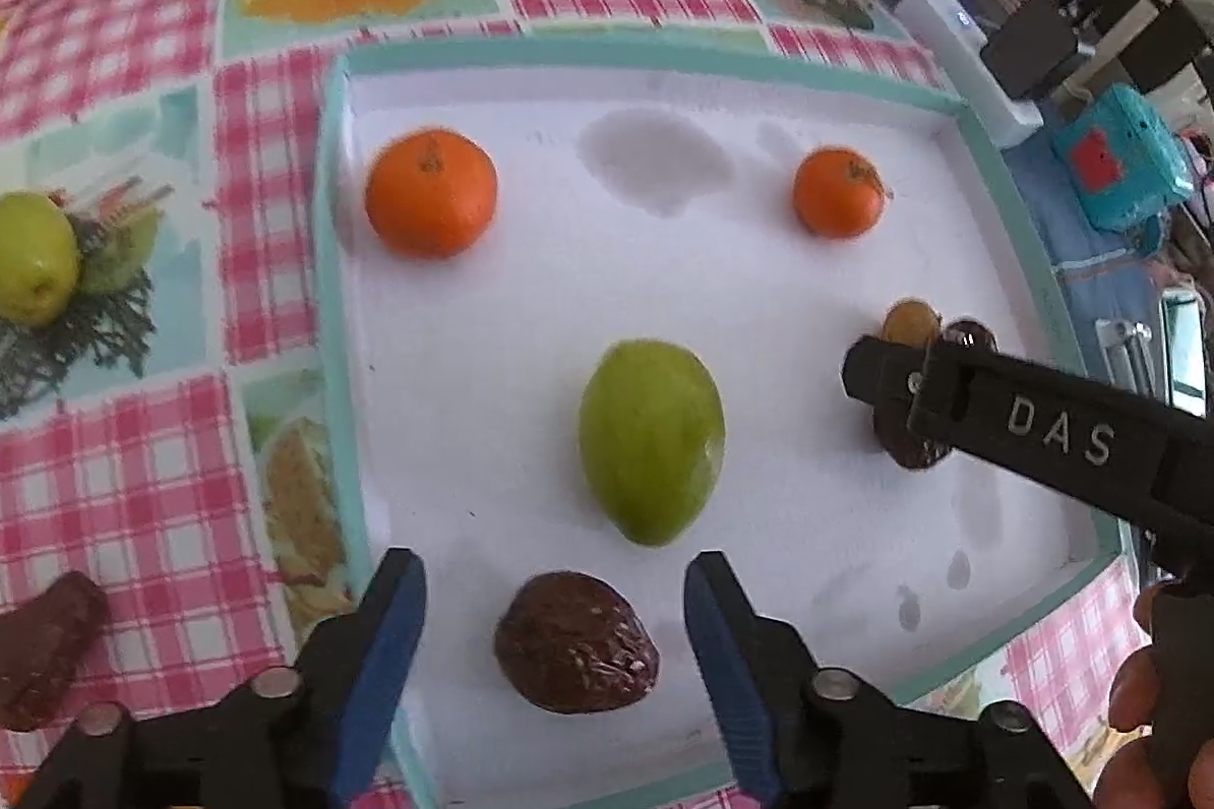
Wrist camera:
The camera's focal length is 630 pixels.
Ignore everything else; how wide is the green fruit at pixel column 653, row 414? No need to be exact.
The green fruit at pixel column 653, row 414 has a width of 4 centimeters.
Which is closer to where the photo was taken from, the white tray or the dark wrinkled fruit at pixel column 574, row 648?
The nearer to the camera, of the white tray and the dark wrinkled fruit at pixel column 574, row 648, is the dark wrinkled fruit.
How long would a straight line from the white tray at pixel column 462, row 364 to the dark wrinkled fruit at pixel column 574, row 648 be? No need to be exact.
In the real scene, the white tray at pixel column 462, row 364 and the dark wrinkled fruit at pixel column 574, row 648 are separated by 9 centimeters, point to point.
